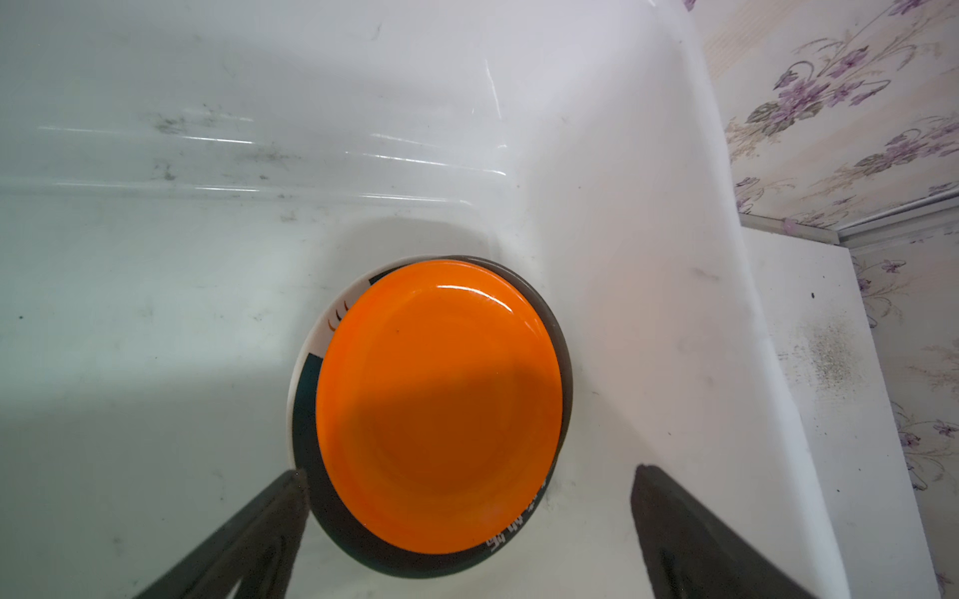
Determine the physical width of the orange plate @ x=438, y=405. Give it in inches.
~5.8 inches
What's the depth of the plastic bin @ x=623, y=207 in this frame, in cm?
~20.2 centimeters
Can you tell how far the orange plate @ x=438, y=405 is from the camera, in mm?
~200 millimeters
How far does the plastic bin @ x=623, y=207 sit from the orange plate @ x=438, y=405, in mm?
~157 millimeters
